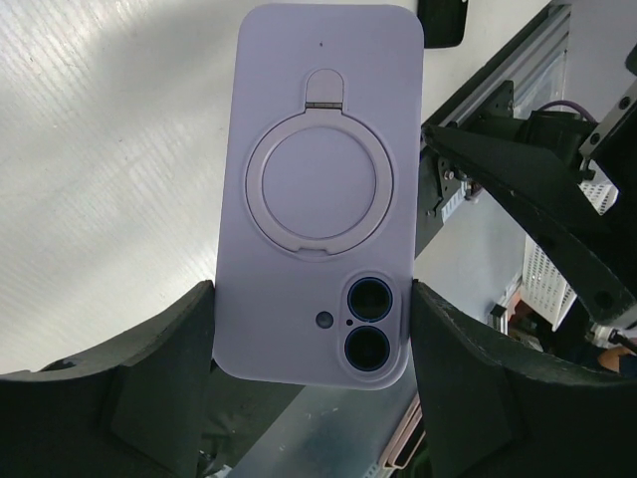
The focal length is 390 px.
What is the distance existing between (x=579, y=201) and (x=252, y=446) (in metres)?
0.385

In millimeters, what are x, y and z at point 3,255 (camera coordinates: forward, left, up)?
(212, 175, -6)

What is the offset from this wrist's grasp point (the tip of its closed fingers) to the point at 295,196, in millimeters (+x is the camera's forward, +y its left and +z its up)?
(2, 8, 36)

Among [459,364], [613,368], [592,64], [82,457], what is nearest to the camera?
[82,457]

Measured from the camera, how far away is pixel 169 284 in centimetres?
28.9

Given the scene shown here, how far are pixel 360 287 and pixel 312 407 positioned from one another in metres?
0.381

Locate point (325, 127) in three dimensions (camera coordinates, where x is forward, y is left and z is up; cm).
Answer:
(15.2, -0.2, 4.5)

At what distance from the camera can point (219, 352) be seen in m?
0.134

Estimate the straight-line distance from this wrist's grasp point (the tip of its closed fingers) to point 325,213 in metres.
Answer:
0.029

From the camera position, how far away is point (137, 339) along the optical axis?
9.0cm

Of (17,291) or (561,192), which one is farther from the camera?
(17,291)

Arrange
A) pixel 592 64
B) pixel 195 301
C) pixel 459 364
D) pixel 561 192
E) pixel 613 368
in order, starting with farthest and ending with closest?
pixel 613 368 > pixel 592 64 > pixel 561 192 > pixel 195 301 > pixel 459 364

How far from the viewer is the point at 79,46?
0.672 ft

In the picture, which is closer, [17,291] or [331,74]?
[331,74]

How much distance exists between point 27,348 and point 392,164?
9.59 inches

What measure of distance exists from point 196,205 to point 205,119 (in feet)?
0.199

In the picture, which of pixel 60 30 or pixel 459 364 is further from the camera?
pixel 60 30

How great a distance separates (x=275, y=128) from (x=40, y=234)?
0.163 meters

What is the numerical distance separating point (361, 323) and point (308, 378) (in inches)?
1.12

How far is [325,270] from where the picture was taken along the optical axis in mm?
147

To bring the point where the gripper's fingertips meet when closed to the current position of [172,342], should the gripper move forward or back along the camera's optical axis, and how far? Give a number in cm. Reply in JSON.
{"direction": "back", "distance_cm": 5.8}

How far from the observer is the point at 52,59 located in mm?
199

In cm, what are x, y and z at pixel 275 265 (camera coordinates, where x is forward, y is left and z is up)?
(14.9, 1.7, -0.8)

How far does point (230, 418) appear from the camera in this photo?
378 millimetres

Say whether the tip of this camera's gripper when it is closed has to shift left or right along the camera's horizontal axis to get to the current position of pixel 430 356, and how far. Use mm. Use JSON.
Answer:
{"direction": "right", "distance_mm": 32}

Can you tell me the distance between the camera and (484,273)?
0.740m

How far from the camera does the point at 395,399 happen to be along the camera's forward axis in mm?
650
